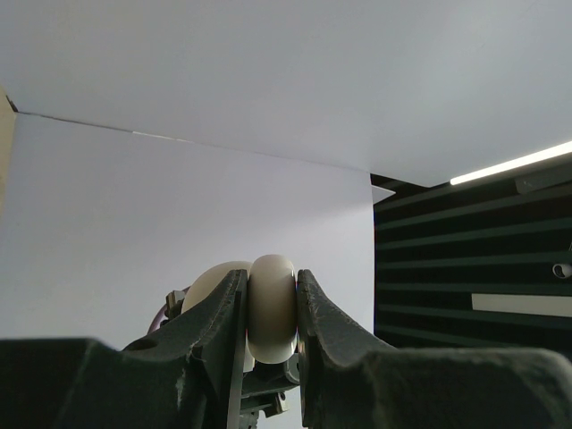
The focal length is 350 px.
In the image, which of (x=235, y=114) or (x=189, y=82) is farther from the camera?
(x=235, y=114)

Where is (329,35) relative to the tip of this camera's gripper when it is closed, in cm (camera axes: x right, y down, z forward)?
(6.7, -30.0, 37.4)

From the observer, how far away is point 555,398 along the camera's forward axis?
0.102 ft

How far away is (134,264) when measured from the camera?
0.741 m

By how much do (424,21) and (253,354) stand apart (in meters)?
0.538

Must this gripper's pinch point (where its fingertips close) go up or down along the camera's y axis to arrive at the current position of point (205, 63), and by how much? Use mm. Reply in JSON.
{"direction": "up", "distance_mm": 281}

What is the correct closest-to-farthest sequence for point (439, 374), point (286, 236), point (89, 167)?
point (439, 374) < point (89, 167) < point (286, 236)

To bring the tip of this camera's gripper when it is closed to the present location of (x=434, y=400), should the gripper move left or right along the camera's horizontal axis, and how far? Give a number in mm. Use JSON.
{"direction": "right", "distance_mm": 21}

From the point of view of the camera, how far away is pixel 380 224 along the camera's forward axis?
2.720m

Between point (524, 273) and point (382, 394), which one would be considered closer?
point (382, 394)

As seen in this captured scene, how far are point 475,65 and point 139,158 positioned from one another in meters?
0.707

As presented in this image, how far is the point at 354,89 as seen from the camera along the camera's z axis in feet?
2.171

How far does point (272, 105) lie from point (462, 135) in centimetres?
49.9

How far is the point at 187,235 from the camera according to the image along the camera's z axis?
810 mm

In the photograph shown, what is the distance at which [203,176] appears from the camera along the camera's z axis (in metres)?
0.862

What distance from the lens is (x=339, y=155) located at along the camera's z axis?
3.234 ft

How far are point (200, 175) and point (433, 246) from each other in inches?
73.09

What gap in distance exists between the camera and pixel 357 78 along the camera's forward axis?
2.057ft

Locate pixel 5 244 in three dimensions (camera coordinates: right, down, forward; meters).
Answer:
(-0.530, 0.050, 0.639)

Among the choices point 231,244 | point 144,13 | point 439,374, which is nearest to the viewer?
point 439,374

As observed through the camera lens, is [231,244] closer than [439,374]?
No

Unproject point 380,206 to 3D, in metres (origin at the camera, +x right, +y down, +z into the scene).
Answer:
(0.699, -0.083, 2.711)

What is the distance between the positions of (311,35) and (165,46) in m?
0.225

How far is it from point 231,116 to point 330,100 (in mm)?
215

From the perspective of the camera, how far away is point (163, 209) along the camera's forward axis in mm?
796

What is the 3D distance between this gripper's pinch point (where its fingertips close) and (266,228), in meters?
0.772

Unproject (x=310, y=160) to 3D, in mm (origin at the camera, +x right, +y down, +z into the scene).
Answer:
(58, -166, 1012)
